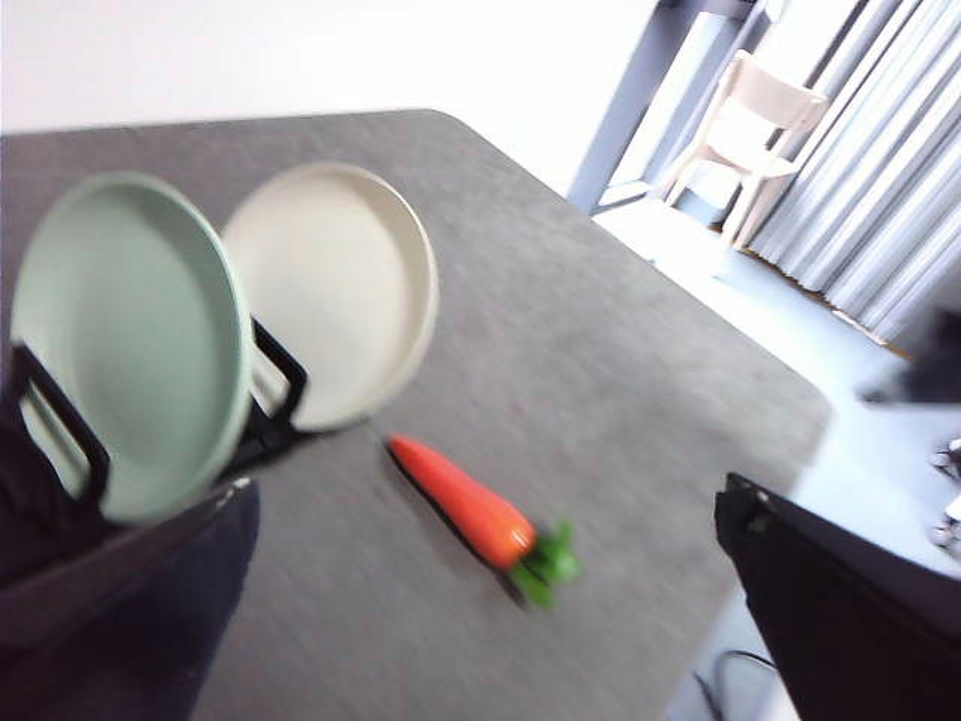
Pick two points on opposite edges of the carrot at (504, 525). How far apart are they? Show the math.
Physical span ≈ 17.4 cm
Edges: (395, 436), (569, 577)
Apparent span = √((569 - 395)² + (577 - 436)²) = 224 px
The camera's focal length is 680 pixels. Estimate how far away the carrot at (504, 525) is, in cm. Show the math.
Distance from the camera = focal length × physical span / apparent span = 680 × 17.4 / 224 = 52.8 cm
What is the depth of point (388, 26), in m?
0.975
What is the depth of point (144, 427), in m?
0.421
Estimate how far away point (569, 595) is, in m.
0.520
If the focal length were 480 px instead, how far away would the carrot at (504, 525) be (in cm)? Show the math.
Distance from the camera = focal length × physical span / apparent span = 480 × 17.4 / 224 = 37.3 cm
